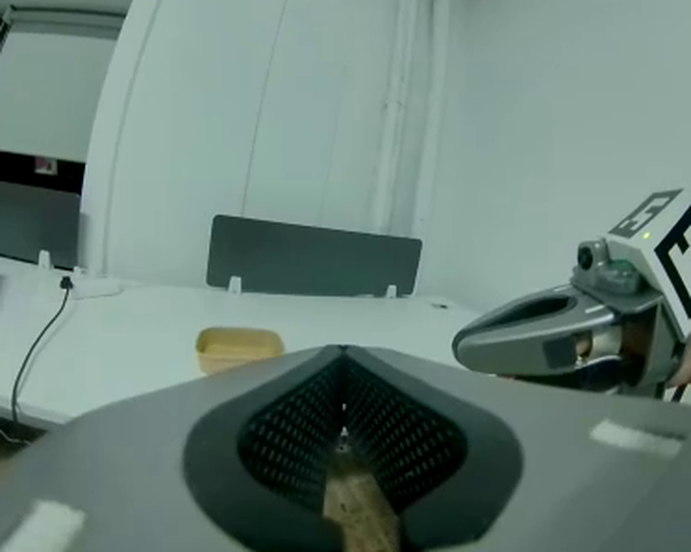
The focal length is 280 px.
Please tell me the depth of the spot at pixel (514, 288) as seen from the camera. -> 97.4cm
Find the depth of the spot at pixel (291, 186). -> 99.5cm
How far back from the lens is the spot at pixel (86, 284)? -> 60.4cm
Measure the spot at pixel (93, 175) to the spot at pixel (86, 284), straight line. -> 38.1cm
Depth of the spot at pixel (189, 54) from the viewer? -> 70.4cm
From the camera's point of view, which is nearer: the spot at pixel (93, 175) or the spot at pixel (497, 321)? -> the spot at pixel (497, 321)
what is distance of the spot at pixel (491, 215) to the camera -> 104.4cm
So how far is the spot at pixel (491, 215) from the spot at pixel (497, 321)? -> 101.0cm
